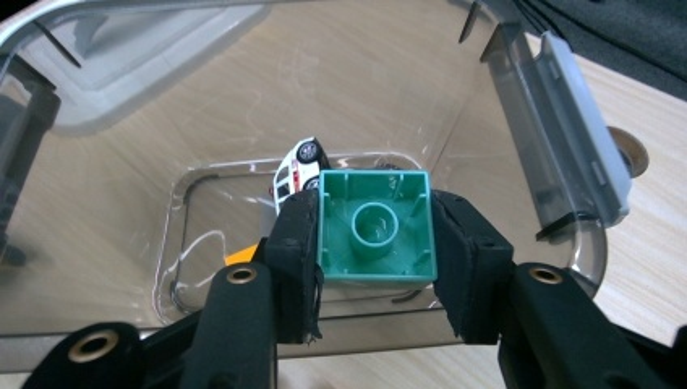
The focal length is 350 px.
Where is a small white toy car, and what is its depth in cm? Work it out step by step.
Pixel: (297, 175)
Opposite edges: (273, 199), (323, 150)
Apparent span = sqrt((323 - 273)^2 + (199 - 150)^2) = 70 px
Real span ≈ 4.5 cm
Depth = focal length * real span / apparent span = 350 * 4.5 / 70 = 22.5 cm
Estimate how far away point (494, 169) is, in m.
0.17
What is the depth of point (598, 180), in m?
0.12
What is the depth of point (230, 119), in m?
0.26
